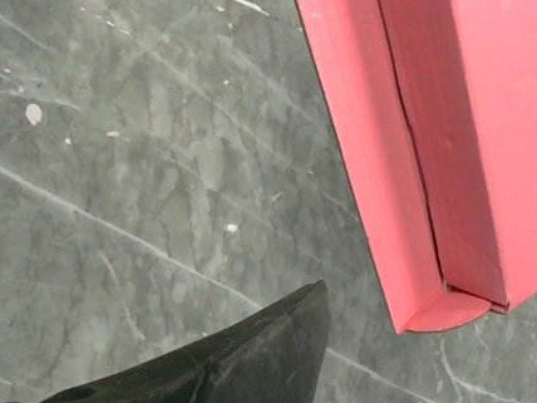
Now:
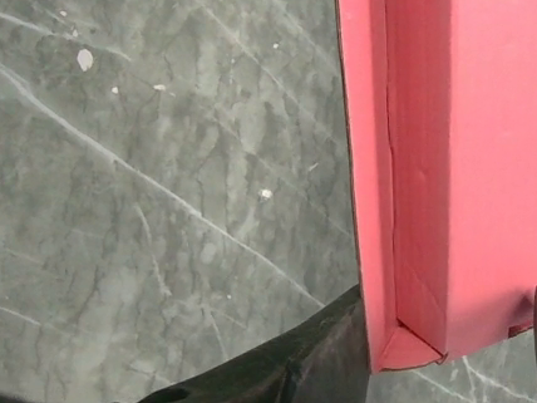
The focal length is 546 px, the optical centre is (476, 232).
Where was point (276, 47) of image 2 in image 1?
[227, 83]
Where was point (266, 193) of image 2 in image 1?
[232, 228]
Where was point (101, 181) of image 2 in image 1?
[62, 233]
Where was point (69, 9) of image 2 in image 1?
[13, 66]
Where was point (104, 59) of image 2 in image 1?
[54, 112]
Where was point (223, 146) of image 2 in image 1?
[184, 185]
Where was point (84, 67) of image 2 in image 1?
[34, 121]
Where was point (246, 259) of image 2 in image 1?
[218, 294]
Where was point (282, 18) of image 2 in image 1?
[230, 54]
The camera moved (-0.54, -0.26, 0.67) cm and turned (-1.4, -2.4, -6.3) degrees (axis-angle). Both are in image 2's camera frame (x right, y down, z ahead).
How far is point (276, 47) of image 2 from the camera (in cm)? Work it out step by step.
Same point in image 1: (227, 83)
Lens distortion: small
With the camera's turn undone = (227, 83) rotated by (1.4, 2.4, 6.3) degrees = (271, 46)
Shift in x = 271 - 276 = -5 px, too small to triangulate
Estimated depth ≈ 27.6 cm
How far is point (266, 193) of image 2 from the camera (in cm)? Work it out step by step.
Same point in image 1: (232, 228)
Lens distortion: small
With the camera's turn undone = (232, 228) rotated by (1.4, 2.4, 6.3) degrees = (261, 190)
Shift in x = 261 - 266 = -5 px, too small to triangulate
Estimated depth ≈ 28.5 cm
